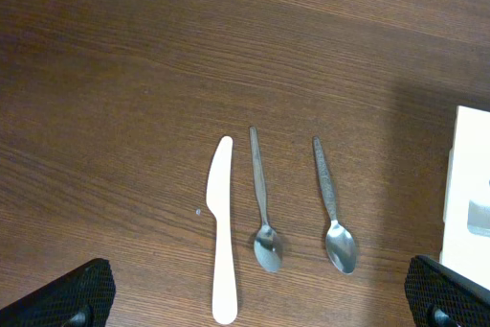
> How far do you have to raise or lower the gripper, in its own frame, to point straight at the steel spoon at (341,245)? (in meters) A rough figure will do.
0.13 m down.
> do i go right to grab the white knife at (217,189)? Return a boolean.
False
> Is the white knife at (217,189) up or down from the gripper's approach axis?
Down.
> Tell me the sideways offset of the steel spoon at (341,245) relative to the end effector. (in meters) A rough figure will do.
0.08 m right.
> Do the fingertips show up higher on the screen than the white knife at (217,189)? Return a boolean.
False.
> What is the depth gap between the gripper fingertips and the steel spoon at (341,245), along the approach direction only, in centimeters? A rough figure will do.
About 16 cm.
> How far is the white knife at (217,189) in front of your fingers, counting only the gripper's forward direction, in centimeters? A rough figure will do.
About 19 cm.
